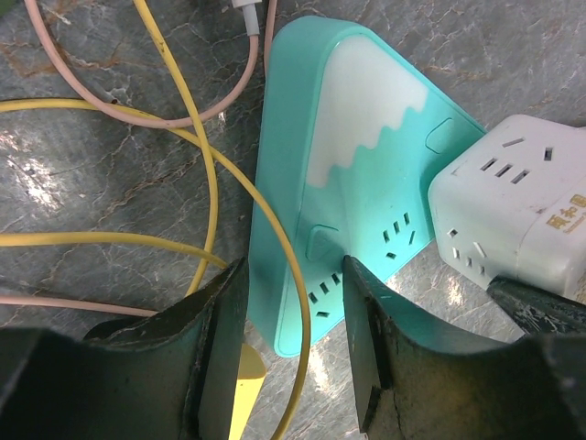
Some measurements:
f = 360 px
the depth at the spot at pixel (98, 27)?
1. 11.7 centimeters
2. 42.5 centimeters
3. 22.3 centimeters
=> 1. 11.7 centimeters
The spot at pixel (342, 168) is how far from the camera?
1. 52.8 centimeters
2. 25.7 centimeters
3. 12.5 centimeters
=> 3. 12.5 centimeters
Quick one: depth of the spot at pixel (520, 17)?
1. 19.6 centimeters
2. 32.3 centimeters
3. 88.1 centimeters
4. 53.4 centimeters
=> 1. 19.6 centimeters
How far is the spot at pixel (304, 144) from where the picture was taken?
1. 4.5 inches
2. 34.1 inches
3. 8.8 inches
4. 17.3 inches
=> 1. 4.5 inches
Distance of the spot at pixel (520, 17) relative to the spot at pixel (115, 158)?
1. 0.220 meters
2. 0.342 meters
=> 1. 0.220 meters
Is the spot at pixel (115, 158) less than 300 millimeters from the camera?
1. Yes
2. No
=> 1. Yes
